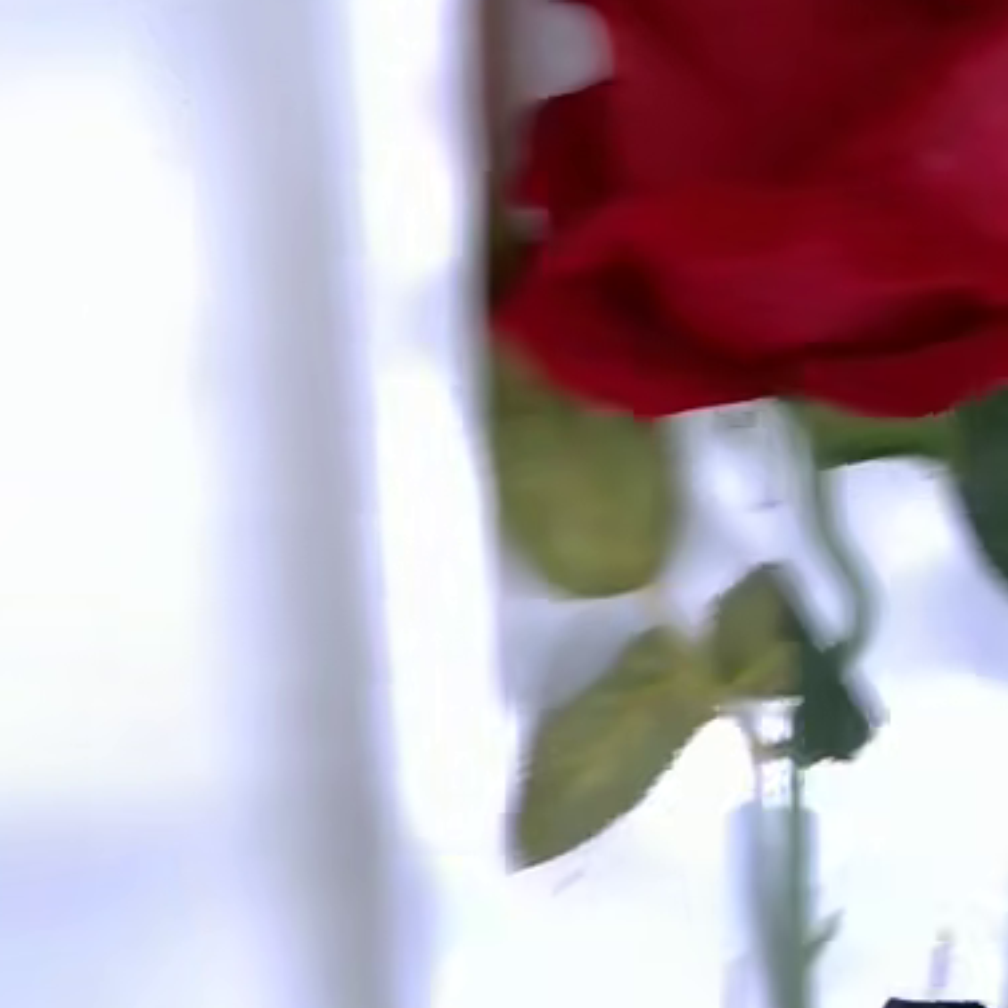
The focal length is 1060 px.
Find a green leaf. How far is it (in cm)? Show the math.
Pixel: (586, 766)
Edge pixels: (511, 830), (699, 667)
Size in pixels = sqrt((699 - 511)^2 + (830 - 667)^2) = 249 px
Real size ≈ 5.3 cm
Distance = focal length * real size / size in pixels = 1060 * 5.3 / 249 = 22.6 cm
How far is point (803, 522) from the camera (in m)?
0.20
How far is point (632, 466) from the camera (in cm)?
19.7
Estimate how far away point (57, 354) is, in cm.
18.4
